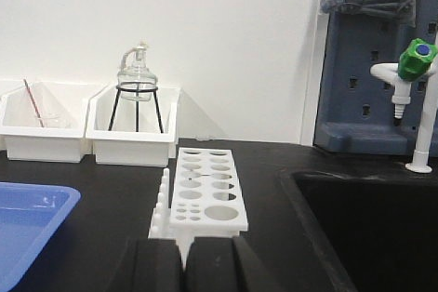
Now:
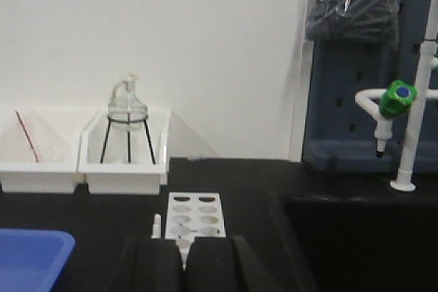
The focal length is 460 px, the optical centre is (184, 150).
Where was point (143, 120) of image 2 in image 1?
[153, 91]
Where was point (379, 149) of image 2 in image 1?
[397, 115]
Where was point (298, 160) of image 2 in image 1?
[310, 144]
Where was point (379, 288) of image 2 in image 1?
[393, 272]
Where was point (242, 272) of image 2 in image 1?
on the gripper
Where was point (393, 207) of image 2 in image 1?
[409, 185]
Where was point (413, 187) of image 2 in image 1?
[429, 169]
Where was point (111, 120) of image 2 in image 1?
[120, 89]
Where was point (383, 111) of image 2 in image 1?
[402, 72]
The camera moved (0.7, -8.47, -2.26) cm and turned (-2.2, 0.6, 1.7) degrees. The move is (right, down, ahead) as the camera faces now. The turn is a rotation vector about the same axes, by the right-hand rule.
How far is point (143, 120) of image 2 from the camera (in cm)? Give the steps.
Same point in image 1: (153, 91)
Lens distortion: small
Without the rotation = (153, 91) rotated by (2.2, -0.6, -1.7) degrees = (146, 74)
Disparity in y = 74 − 120 = -46 px
Pixels from centre = 74 − 150 = -76 px
Depth = (focal length × move down − pixels from centre × move ahead) / disparity = (460 × (-8.47) − (-76) × (-2.26)) / (-46) = (-3896.2 − 171.76) / (-46) = -4067.96 / (-46) = 88.4 cm
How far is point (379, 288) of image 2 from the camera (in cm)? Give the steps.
Same point in image 1: (393, 272)
Lens distortion: small
Without the rotation = (393, 272) rotated by (2.2, -0.6, -1.7) degrees = (389, 247)
Disparity in y = 247 − 288 = -41 px
Pixels from centre = 247 − 150 = 97 px
Depth = (focal length × move down − pixels from centre × move ahead) / disparity = (460 × (-8.47) − 97 × (-2.26)) / (-41) = (-3896.2 − (-219.22)) / (-41) = -3676.98 / (-41) = 89.7 cm
